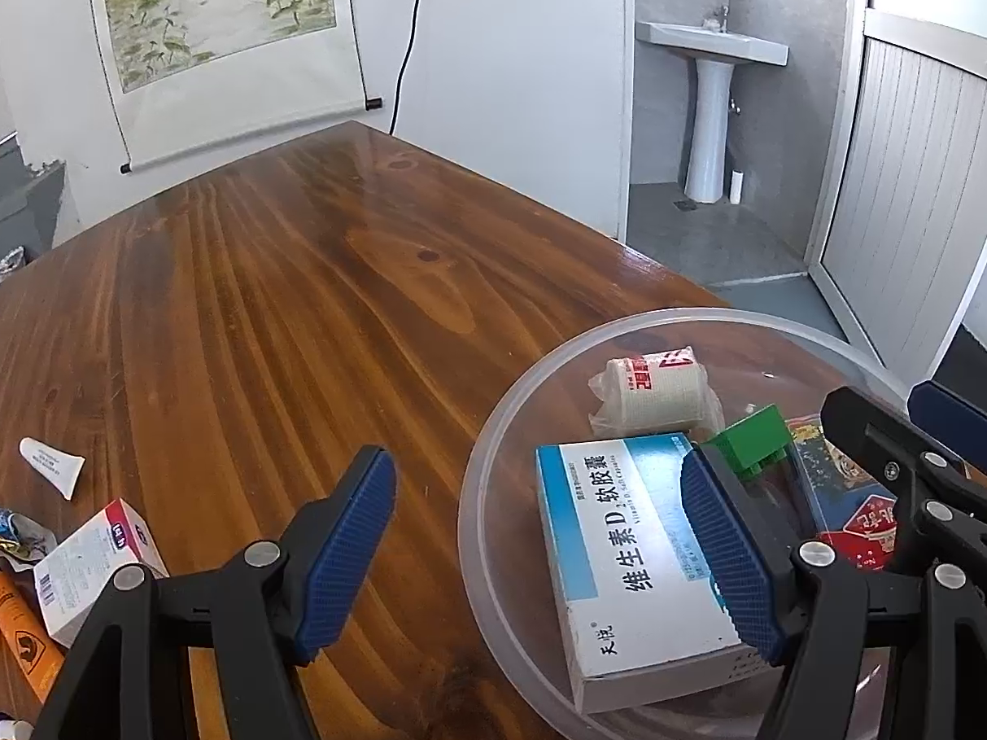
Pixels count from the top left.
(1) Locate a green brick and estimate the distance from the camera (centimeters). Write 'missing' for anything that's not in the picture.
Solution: (754, 439), 18.9 centimeters
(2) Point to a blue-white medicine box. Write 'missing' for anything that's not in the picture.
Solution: (636, 561)
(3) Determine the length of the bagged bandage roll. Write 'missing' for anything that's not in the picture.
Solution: approximately 5.3 centimeters
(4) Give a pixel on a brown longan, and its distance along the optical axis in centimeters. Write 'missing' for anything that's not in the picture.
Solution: missing
